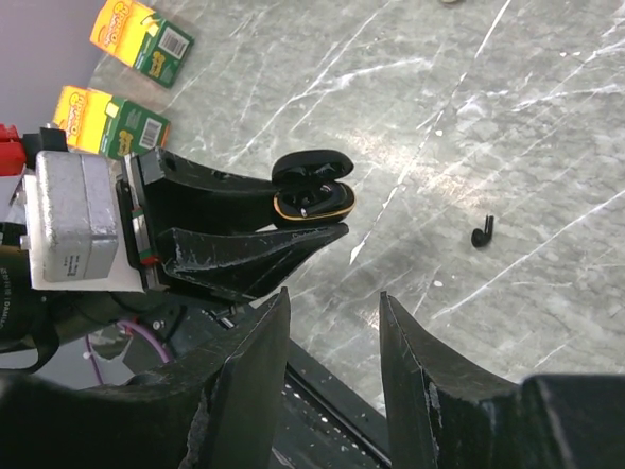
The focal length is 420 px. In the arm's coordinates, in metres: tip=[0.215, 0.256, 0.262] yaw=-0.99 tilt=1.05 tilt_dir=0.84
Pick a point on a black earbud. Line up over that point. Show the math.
Black earbud: pixel (482, 238)
Where the gripper would land: (459, 303)
Error right in the picture ~ 0.023 m
Error up in the picture ~ 0.055 m
Picture right, in the arm's axes = (cos(yaw), sin(yaw)) = (cos(-0.99), sin(-0.99)) = (0.549, -0.836)
Picture up, in the arm's axes = (-sin(yaw), cos(yaw)) = (0.836, 0.549)
Move = error right * picture right + error up * picture up = 0.023 * (0.549, -0.836) + 0.055 * (0.836, 0.549) = (0.059, 0.011) m
New position = tip + move = (0.215, 0.256) + (0.059, 0.011) = (0.274, 0.267) m
Length of the move = sqrt(0.059**2 + 0.011**2) = 0.060 m
Already lined up (within 0.02 m)? 0.060 >= 0.02, so no
